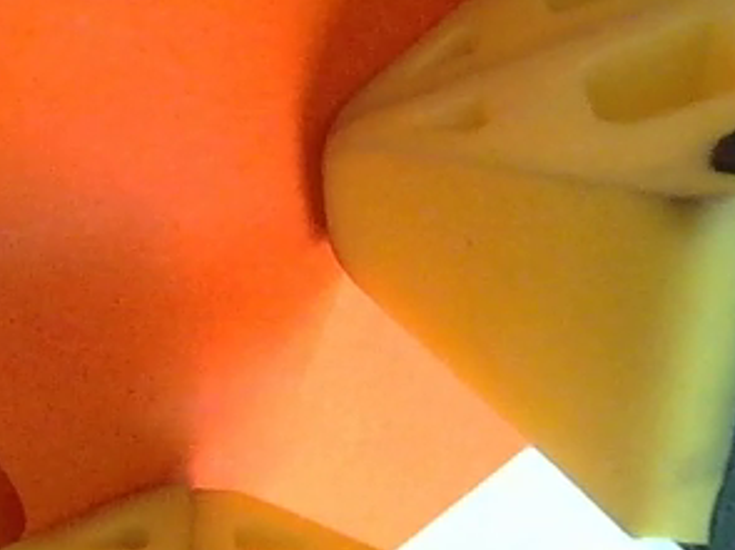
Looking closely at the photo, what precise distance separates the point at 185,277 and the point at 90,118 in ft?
0.058

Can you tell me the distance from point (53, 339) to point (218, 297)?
1.6cm

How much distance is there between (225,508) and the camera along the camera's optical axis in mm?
87

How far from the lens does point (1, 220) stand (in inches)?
2.72

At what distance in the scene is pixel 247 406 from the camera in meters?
0.094

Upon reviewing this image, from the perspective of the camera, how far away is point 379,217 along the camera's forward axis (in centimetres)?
8.5

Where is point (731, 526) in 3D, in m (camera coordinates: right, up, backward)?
(0.026, -0.018, -0.078)

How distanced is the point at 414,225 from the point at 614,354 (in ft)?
0.062

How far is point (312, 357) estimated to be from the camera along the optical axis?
0.323 feet

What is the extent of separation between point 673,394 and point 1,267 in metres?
0.048

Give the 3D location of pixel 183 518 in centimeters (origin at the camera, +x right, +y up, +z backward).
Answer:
(-1.6, -2.1, -8.5)

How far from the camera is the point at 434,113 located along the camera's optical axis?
82 millimetres

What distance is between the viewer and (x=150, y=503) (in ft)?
0.285

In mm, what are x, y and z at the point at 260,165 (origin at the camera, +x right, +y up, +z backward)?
(-9, 10, -85)

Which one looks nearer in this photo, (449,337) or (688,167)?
(688,167)

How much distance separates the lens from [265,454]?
0.099m

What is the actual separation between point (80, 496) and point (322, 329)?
0.028 m

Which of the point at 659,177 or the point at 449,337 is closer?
the point at 659,177

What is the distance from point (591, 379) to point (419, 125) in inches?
0.93

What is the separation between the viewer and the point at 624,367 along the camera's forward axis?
0.236 feet
